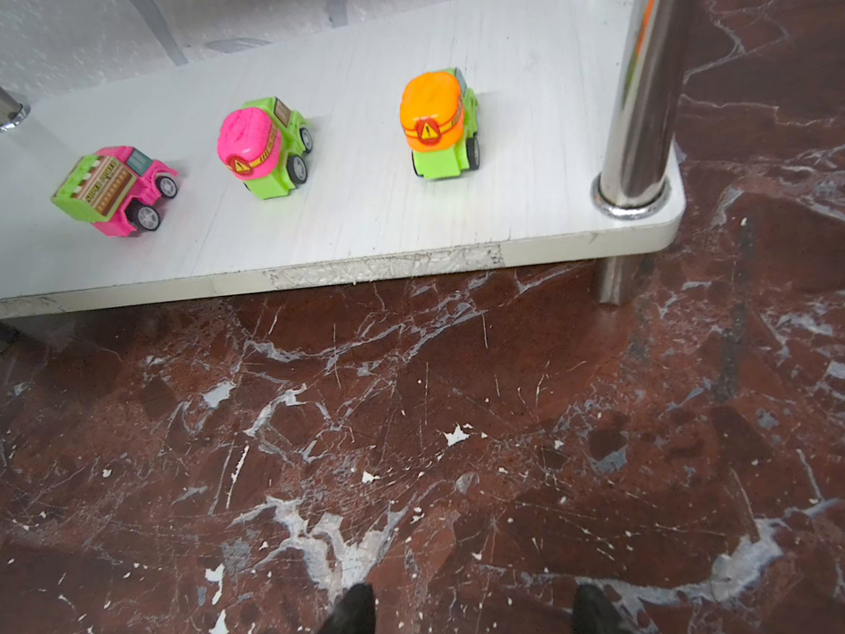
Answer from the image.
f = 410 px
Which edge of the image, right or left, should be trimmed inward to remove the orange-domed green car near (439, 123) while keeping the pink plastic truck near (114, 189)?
right

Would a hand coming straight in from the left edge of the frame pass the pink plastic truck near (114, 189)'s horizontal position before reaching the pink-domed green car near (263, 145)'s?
yes

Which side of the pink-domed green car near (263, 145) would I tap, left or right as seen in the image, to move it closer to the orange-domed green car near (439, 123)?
left

